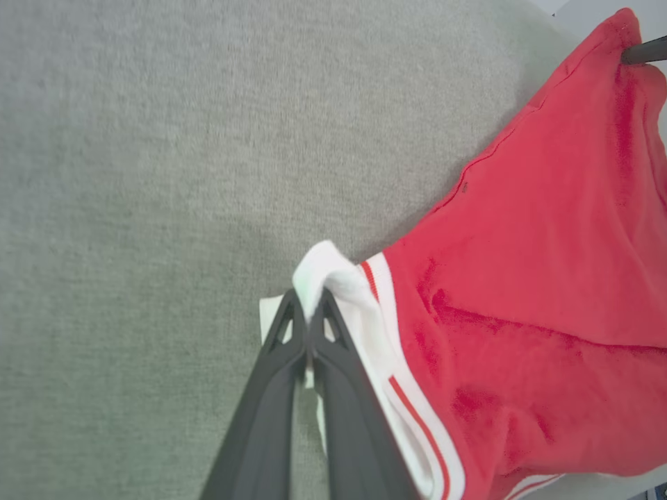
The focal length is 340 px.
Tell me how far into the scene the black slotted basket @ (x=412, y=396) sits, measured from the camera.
I can't see the black slotted basket here.
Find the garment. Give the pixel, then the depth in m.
(x=551, y=278), 0.218m
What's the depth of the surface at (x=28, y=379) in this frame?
about 0.115m
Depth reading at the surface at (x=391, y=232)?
about 0.187m
